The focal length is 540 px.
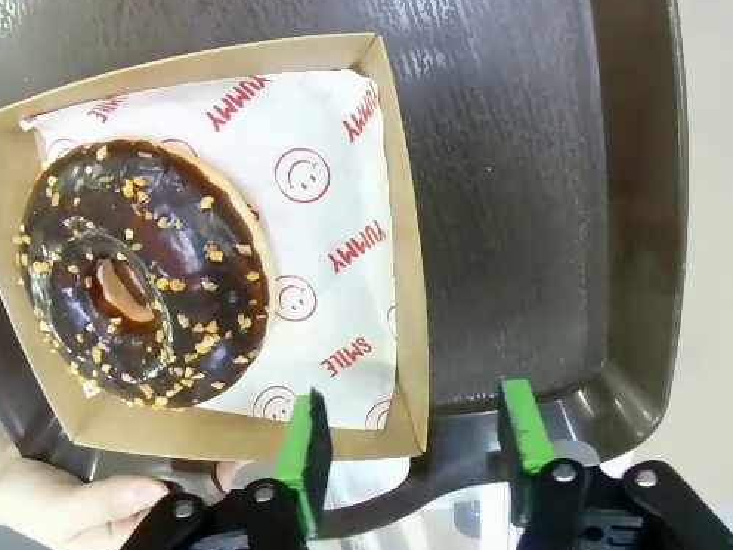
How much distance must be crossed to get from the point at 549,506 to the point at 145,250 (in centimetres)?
13.0

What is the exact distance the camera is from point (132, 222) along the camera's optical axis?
0.15m

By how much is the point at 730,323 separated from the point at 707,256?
0.272ft

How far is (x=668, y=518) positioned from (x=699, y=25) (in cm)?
39.1

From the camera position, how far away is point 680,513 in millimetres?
83

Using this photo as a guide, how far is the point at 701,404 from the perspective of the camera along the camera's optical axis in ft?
1.53

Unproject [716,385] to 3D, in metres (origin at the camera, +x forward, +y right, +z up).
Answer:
(0.455, 0.355, -0.114)

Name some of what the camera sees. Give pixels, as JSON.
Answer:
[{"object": "cardboard tray", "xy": [380, 192]}]

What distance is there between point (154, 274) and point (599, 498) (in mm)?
135

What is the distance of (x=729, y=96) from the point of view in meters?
0.34

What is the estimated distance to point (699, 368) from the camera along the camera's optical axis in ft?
1.47

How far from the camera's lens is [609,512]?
0.09 m

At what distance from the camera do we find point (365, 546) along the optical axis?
389mm

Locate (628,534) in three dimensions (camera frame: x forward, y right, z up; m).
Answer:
(0.091, 0.053, -0.053)

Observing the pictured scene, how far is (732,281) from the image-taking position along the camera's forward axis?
0.41m
